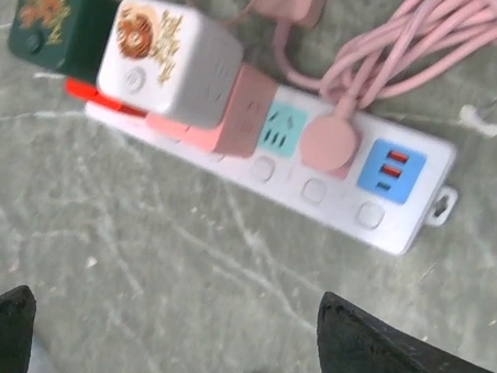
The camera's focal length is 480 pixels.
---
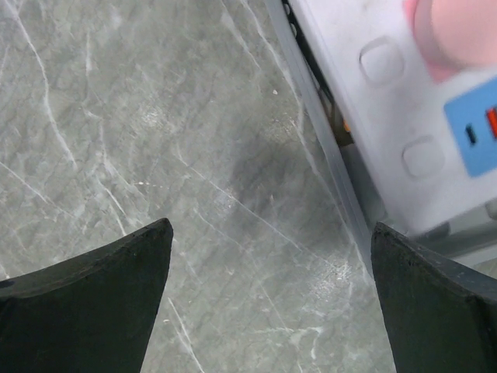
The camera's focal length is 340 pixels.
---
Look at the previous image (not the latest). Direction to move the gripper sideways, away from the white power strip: left.
